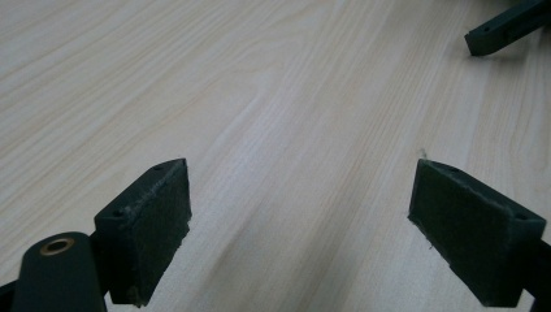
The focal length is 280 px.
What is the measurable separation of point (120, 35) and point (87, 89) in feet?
0.174

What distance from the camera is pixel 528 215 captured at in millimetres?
62

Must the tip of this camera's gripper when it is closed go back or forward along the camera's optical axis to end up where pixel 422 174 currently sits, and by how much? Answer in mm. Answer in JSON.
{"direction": "back", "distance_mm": 25}

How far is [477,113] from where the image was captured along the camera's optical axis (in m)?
0.173

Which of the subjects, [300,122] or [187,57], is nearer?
[300,122]

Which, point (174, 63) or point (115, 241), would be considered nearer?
point (115, 241)

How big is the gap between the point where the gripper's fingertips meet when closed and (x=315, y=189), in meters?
0.033

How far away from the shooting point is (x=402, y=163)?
0.152m

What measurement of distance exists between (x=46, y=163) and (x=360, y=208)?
0.535 feet

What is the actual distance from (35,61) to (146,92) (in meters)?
0.083

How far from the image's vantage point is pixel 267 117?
165 mm

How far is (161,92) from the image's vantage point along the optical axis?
173 millimetres

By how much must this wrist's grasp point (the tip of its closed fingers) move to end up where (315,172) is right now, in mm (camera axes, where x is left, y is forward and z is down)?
(-11, 34, 1)

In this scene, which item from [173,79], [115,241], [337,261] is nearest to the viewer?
[115,241]

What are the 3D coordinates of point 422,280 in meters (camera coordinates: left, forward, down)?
(-0.065, 0.123, 0.054)

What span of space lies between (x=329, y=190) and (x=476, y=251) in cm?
7.6

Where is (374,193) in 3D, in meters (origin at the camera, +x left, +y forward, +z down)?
(-0.050, 0.143, 0.019)

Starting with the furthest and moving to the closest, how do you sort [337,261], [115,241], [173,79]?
[173,79] → [337,261] → [115,241]

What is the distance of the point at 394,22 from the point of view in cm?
21.9

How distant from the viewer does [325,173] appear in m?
0.148

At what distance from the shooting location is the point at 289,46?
0.655 feet

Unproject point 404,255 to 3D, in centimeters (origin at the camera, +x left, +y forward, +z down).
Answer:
(-5.9, 12.8, 4.5)

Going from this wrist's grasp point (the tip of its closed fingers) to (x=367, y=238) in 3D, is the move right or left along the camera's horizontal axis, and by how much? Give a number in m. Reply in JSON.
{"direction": "right", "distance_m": 0.033}

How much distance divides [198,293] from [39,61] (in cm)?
18.5

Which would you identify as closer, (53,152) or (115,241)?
(115,241)

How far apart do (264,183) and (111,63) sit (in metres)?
0.135

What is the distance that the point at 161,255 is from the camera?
0.249 ft
